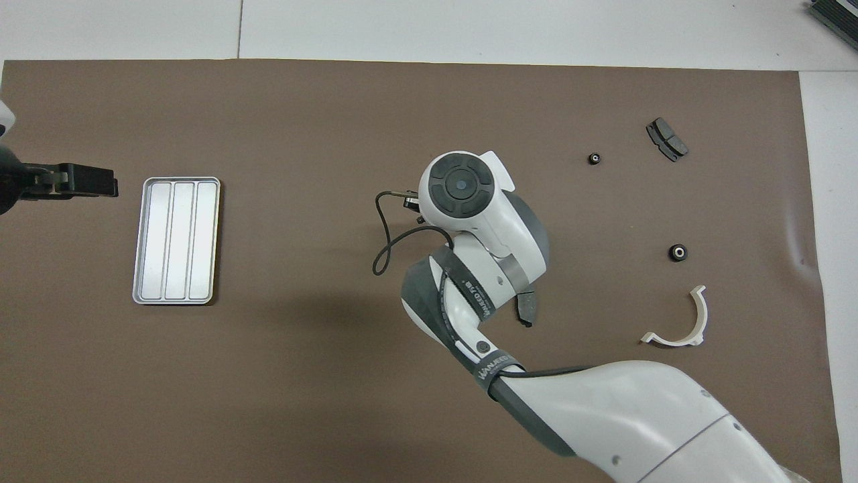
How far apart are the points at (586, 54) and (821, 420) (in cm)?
82.5
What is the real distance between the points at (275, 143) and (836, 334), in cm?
112.5
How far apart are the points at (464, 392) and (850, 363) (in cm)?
72.0
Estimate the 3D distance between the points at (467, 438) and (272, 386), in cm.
36.9
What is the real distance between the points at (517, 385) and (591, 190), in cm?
56.6
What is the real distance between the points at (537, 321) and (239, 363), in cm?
55.7
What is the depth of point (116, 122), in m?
0.91
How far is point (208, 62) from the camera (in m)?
0.93
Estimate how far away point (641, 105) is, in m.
0.92
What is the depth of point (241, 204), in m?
0.89
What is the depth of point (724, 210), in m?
0.89
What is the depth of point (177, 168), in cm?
89.4
